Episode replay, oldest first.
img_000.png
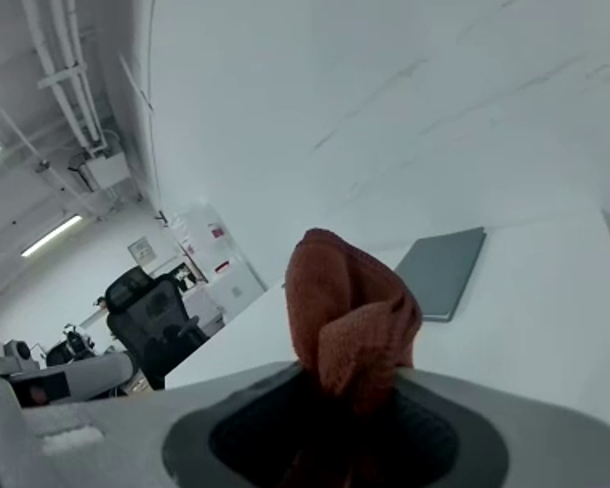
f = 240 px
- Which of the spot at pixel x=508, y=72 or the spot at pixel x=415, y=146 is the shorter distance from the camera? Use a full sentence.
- Comparing the spot at pixel x=508, y=72 and the spot at pixel x=415, y=146, the smaller distance from the camera belongs to the spot at pixel x=508, y=72.
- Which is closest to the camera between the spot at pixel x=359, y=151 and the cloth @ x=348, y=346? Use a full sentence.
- Checking the spot at pixel x=359, y=151 against the cloth @ x=348, y=346, the one with less depth is the cloth @ x=348, y=346.
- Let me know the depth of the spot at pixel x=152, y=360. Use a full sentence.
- The camera is separated from the spot at pixel x=152, y=360 by 128.8 centimetres.
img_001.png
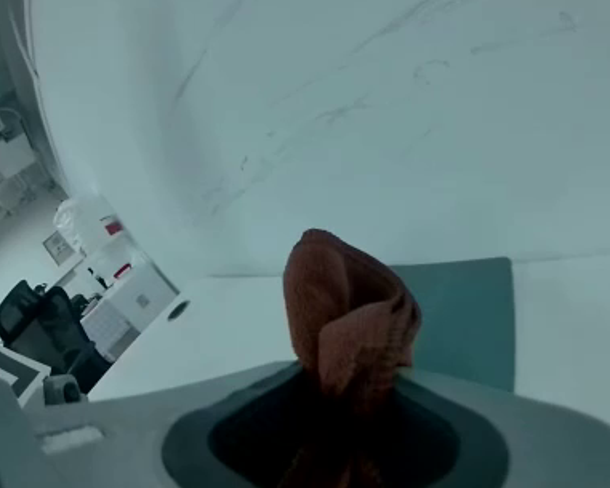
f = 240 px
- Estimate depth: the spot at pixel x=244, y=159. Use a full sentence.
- Relative to the camera, the spot at pixel x=244, y=159 sits at a depth of 29.6 centimetres.
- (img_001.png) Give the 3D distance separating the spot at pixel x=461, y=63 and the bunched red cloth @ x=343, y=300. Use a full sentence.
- The straight-line distance between the spot at pixel x=461, y=63 and the bunched red cloth @ x=343, y=300 is 16.7 centimetres.
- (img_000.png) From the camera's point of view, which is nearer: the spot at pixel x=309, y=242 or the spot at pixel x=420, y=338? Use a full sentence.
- Between the spot at pixel x=309, y=242 and the spot at pixel x=420, y=338, the lens is nearest to the spot at pixel x=309, y=242.
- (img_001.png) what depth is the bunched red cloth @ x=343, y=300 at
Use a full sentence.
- The camera sees the bunched red cloth @ x=343, y=300 at a depth of 10.9 centimetres.
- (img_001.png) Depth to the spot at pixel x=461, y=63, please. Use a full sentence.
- The spot at pixel x=461, y=63 is at a depth of 11.6 centimetres.
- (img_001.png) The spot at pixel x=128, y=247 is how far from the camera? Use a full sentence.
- The camera's distance to the spot at pixel x=128, y=247 comes out to 116.9 centimetres.
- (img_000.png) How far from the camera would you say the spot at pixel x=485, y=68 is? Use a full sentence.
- The distance between the lens and the spot at pixel x=485, y=68 is 24.9 centimetres.
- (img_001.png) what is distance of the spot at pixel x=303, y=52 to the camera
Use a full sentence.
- Along the camera's viewing axis, the spot at pixel x=303, y=52 is 17.2 centimetres out.
